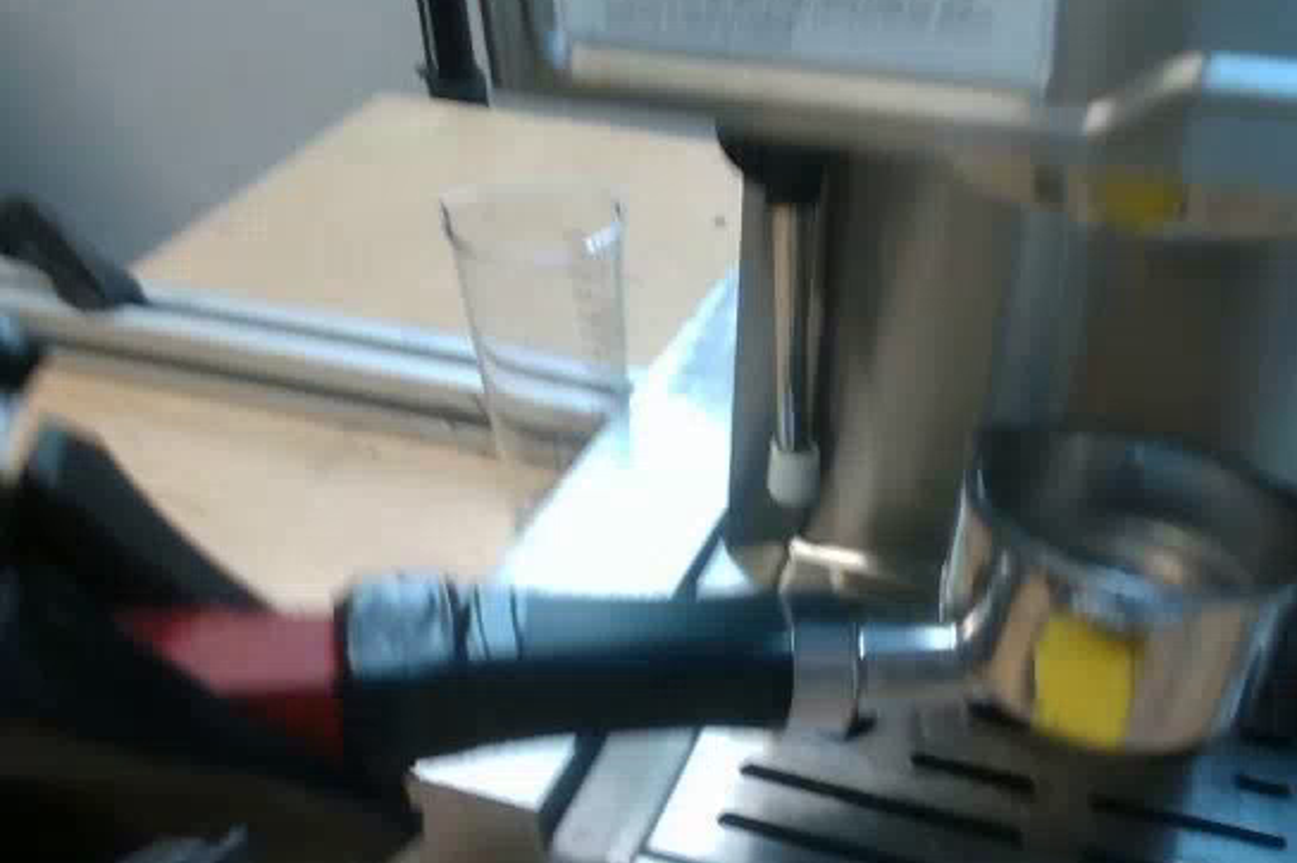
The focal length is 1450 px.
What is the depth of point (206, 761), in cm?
21.0
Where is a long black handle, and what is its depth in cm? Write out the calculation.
Location: (454, 666)
Edge pixels: (347, 675), (790, 632)
Apparent span = sqrt((790 - 347)^2 + (675 - 632)^2) = 445 px
Real span ≈ 7.0 cm
Distance from the camera = focal length * real span / apparent span = 1450 * 7.0 / 445 = 22.8 cm
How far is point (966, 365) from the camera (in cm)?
34.8
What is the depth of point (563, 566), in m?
0.404
